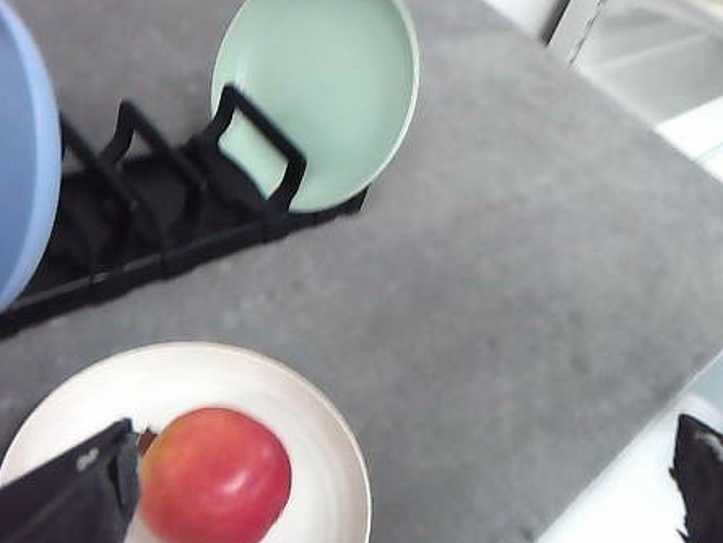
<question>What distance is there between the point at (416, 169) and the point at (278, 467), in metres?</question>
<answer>Approx. 0.413 metres.</answer>
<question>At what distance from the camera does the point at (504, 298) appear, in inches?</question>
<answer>Approx. 25.7 inches.</answer>
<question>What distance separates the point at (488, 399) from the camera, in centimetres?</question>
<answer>Approx. 56.6 centimetres.</answer>
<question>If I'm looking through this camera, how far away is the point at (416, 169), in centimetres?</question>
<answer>Approx. 74.9 centimetres.</answer>
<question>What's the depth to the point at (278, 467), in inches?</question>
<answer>Approx. 16.1 inches.</answer>
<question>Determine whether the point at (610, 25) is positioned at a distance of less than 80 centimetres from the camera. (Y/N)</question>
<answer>N.</answer>
